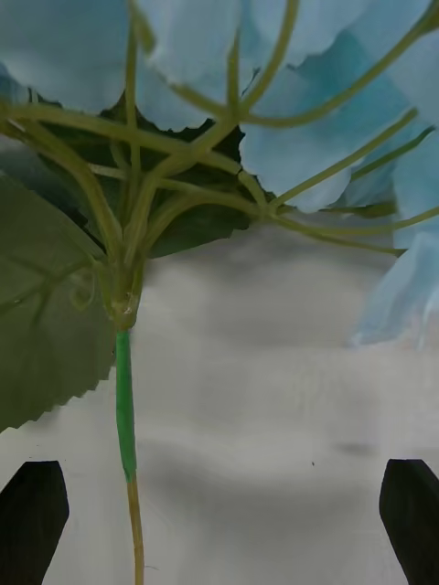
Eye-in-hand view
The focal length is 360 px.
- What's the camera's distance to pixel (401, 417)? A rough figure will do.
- Approximately 0.11 metres.
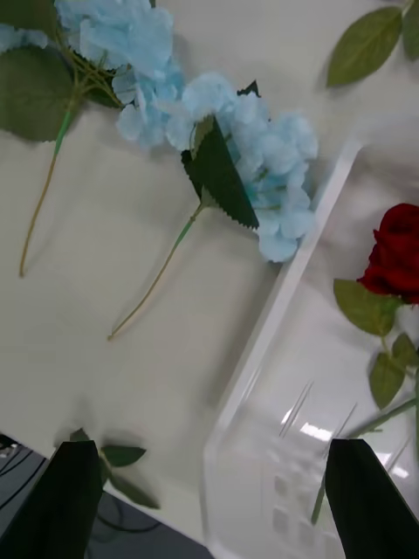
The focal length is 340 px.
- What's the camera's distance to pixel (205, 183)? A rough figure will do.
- Approximately 0.21 metres.
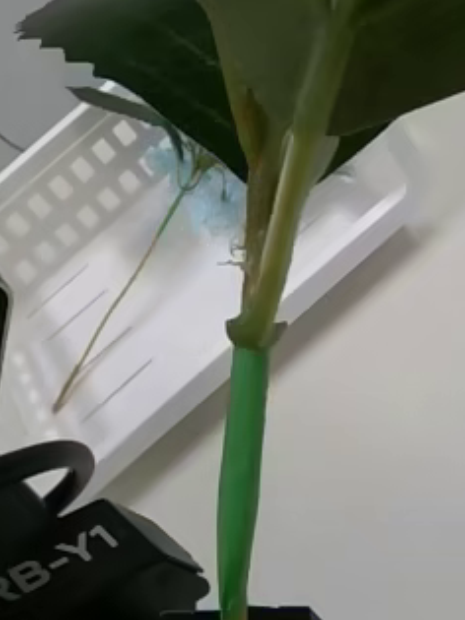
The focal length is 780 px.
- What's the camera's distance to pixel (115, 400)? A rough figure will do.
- Approximately 0.59 metres.
